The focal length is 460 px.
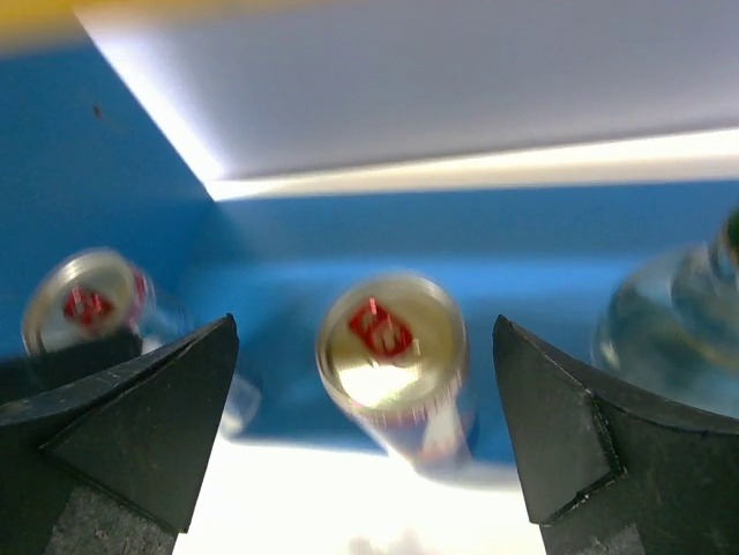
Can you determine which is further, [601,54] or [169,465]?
[601,54]

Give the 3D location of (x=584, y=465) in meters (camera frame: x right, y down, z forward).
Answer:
(0.037, 0.035, 0.082)

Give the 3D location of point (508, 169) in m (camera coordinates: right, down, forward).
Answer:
(0.102, -0.083, 0.356)

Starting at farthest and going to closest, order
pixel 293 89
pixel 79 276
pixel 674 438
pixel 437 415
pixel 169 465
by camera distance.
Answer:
pixel 293 89 > pixel 79 276 > pixel 437 415 > pixel 169 465 > pixel 674 438

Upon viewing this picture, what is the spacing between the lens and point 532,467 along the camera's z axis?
110 millimetres

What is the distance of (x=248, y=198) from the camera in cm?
40.3

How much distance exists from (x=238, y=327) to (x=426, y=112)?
0.706ft

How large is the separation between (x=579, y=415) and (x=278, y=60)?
1.049ft

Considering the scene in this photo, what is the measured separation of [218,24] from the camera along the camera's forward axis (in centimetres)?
30.7

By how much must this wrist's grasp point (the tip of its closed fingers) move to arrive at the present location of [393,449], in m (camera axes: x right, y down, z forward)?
(0.011, 0.053, 0.037)

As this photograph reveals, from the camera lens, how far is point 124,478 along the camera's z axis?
0.283 ft

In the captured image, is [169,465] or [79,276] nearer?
[169,465]

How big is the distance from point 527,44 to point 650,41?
77 millimetres

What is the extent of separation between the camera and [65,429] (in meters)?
0.07

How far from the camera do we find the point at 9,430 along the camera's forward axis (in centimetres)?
6.1

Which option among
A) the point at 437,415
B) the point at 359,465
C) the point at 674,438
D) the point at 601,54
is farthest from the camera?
the point at 601,54

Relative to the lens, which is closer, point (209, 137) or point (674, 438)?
point (674, 438)

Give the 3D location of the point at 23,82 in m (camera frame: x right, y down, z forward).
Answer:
(-0.193, -0.104, 0.244)

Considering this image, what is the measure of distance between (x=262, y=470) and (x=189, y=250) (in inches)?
7.63

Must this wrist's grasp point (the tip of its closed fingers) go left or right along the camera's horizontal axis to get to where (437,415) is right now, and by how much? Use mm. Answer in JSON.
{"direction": "right", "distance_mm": 24}

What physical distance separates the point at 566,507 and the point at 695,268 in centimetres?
8.3

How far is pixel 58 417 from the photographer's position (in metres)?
0.07

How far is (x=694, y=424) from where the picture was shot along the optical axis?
65 millimetres

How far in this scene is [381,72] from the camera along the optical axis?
1.067 ft

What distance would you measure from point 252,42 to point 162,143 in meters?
0.10

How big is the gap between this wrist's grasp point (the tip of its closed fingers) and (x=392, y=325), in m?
0.01

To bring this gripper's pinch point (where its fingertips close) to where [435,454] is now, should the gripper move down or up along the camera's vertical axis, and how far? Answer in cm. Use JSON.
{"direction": "down", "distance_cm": 5.7}
